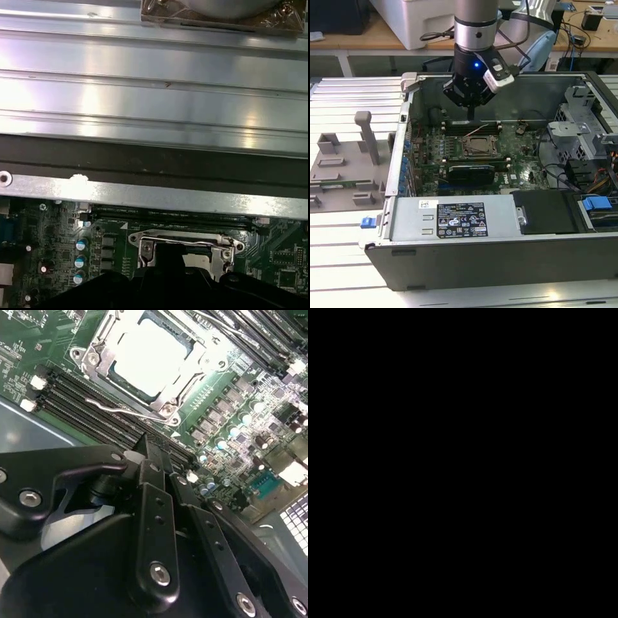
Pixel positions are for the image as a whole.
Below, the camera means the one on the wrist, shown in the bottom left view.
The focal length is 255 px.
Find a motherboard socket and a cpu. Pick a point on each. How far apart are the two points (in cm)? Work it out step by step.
Motherboard socket: at (98, 358), depth ≈ 18.7 cm
Cpu: at (148, 352), depth ≈ 18.2 cm
Gap in the image plane ≈ 3.7 cm
Depth gap = 18.7 - 18.2 = 0.5 cm
Distance = √(gap in the image plane² + depth gap²) = √(3.7² + 0.5²) = 3.7 cm
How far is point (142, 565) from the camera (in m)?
0.065
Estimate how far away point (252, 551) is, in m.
0.100
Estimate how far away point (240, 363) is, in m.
0.193
